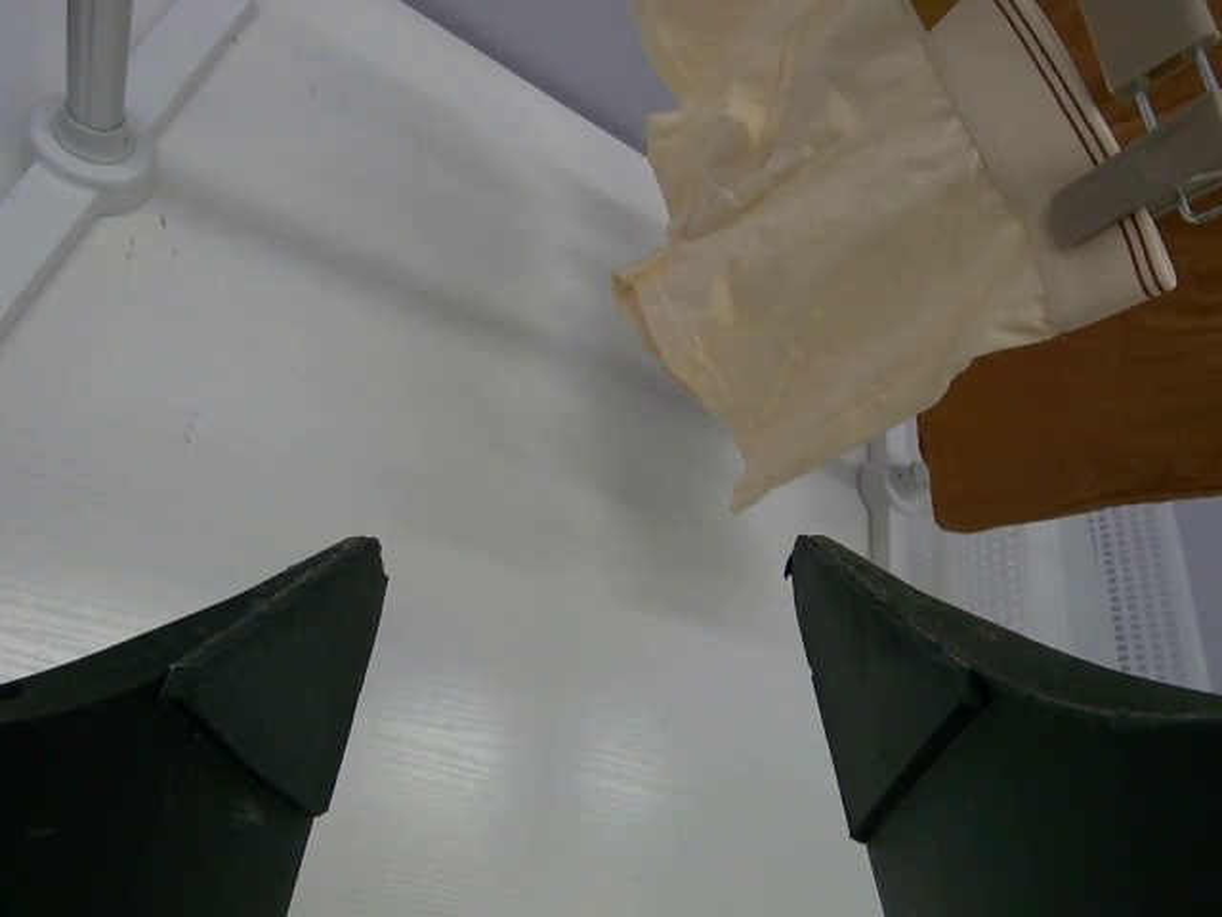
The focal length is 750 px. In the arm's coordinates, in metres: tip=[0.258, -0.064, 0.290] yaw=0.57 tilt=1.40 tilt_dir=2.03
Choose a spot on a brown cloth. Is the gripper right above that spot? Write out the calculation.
Brown cloth: pixel (1093, 419)
Going straight down, the gripper lands at: (303, 729)
Gap right in the image ≈ 0.324 m
Gap up in the image ≈ 0.148 m
Image right, in the arm's axes = (cos(yaw), sin(yaw)) = (cos(0.57), sin(0.57)) = (0.842, 0.540)
Image up, in the arm's axes = (-sin(yaw), cos(yaw)) = (-0.540, 0.842)
Move = gap right * image right + gap up * image up = 0.324 * (0.842, 0.540) + 0.148 * (-0.540, 0.842) = (0.193, 0.300) m
New position = tip + move = (0.258, -0.064) + (0.193, 0.300) = (0.451, 0.236) m
Distance to move = sqrt(0.193^2 + 0.300^2) = 0.357 m
Lined up (within 0.02 m)? 0.357 >= 0.02, so no
